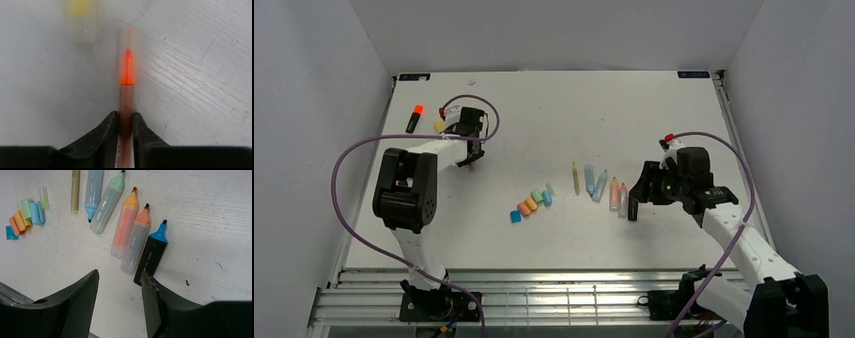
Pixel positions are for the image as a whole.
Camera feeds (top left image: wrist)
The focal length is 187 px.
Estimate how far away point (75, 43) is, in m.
0.14
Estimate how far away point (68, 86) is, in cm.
14.7
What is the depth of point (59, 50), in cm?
14.2
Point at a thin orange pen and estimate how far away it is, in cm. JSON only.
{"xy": [126, 82], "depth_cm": 14.2}
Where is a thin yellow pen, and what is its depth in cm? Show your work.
Position in the image: (81, 8)
Edges: (63, 11), (96, 11)
Apparent size = 96 - 63 = 33 px
Real size ≈ 2.4 cm
Depth = focal length · real size / apparent size = 187 · 2.4 / 33 = 13.6 cm
